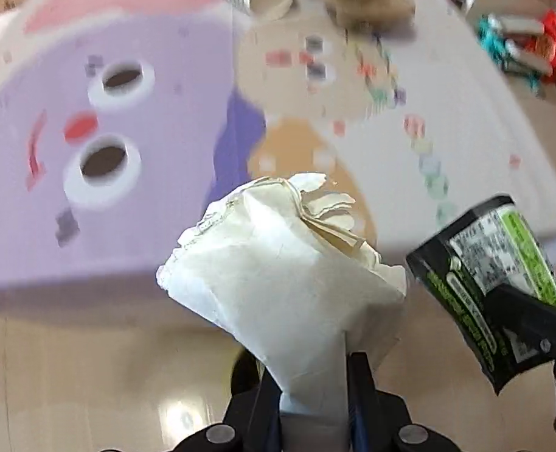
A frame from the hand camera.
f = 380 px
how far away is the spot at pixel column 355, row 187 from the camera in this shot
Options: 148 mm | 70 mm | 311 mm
311 mm
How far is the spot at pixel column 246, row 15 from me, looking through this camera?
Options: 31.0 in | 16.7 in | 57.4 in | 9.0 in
16.7 in
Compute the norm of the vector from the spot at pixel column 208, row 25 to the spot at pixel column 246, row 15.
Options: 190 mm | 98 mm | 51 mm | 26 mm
51 mm
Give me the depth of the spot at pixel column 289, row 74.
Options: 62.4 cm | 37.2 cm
37.2 cm
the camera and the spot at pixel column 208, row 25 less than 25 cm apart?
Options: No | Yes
No
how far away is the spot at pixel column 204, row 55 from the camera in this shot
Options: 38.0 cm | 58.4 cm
38.0 cm
